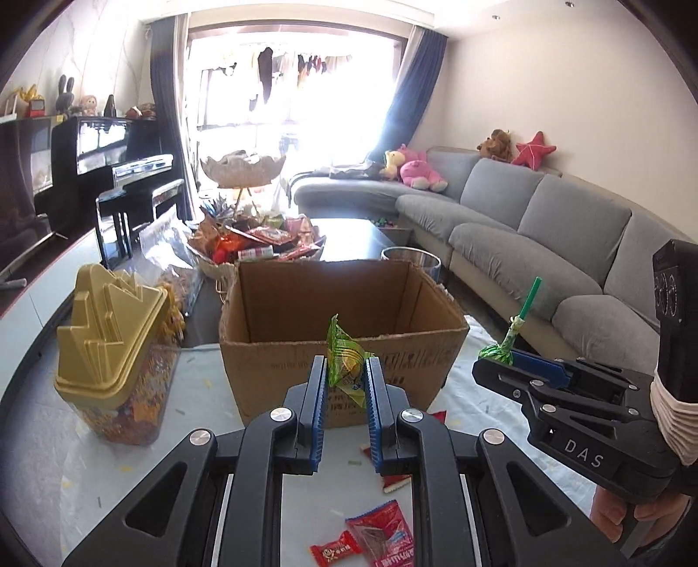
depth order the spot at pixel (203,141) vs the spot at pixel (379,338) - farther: spot at pixel (203,141)
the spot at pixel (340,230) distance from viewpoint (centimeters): 94.5
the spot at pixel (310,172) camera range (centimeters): 211.1
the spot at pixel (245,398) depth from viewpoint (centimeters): 23.1
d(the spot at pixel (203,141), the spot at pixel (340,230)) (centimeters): 366.5
